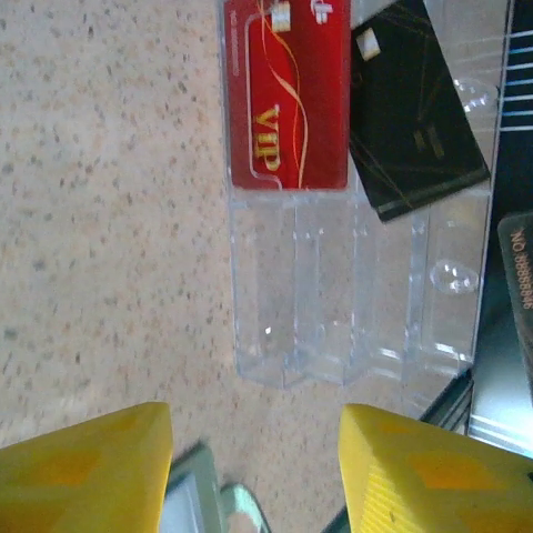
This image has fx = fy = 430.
[request] Pick the item nearer the photo's left edge: the red credit card located at [288, 94] or the black credit card located at [416, 106]?
[reply] the red credit card
[request] Suppose a robot must pull the holder located at [184, 501], not push it, so it ends up further off-centre in the image. Which side of the holder located at [184, 501] should the gripper hold, right or left?
[reply] left
[request] Holding the black credit card located at [416, 106] still, which way must the gripper be shifted, right or left as the camera sees it, to end up at the black credit card located at [416, 106]?
[reply] right
